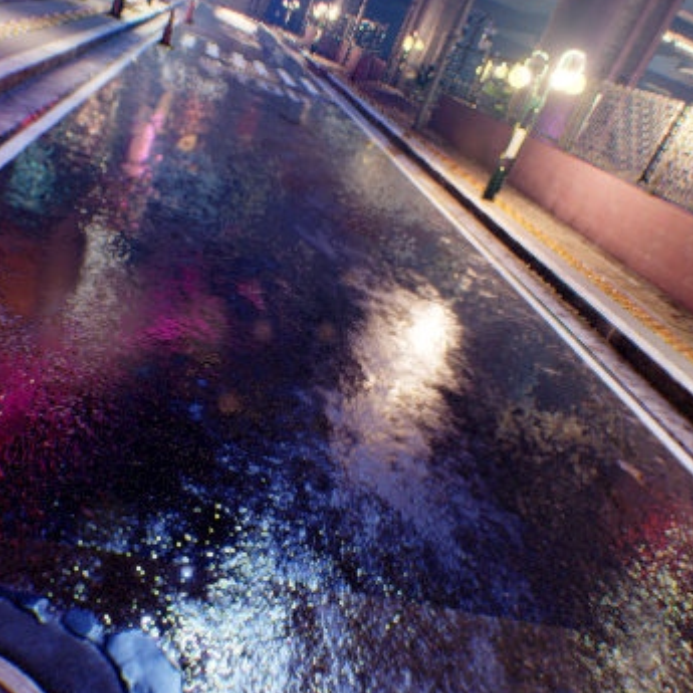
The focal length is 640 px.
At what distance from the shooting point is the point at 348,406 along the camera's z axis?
3.55 metres

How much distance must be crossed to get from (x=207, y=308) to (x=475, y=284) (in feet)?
11.7

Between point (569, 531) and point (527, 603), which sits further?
point (569, 531)

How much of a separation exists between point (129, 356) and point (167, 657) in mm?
1627

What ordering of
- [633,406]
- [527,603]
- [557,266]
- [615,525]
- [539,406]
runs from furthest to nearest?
[557,266] → [633,406] → [539,406] → [615,525] → [527,603]

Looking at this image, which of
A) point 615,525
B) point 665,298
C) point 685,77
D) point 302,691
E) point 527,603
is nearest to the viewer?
point 302,691

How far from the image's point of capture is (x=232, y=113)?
33.8 ft

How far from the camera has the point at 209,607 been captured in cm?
208

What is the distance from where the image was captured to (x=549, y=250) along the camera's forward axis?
875 cm

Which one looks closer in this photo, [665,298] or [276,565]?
[276,565]

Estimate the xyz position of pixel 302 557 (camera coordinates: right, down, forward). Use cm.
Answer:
(-17, 79, 244)

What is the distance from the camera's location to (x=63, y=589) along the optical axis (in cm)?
192

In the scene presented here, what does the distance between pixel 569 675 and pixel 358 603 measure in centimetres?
84

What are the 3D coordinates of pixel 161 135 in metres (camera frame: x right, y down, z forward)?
(-2.17, -2.46, 7.28)

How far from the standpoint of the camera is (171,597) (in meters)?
2.05

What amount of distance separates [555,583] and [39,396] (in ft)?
7.77

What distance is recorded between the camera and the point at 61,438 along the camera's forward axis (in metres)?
2.46

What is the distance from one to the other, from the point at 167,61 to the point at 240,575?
1308 centimetres

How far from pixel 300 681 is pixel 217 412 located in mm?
1339

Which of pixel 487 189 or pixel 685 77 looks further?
pixel 685 77

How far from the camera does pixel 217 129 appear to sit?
28.7 feet

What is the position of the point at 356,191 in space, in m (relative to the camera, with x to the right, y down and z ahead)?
(0.11, -2.07, 8.53)

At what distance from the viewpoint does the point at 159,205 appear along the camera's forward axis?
204 inches
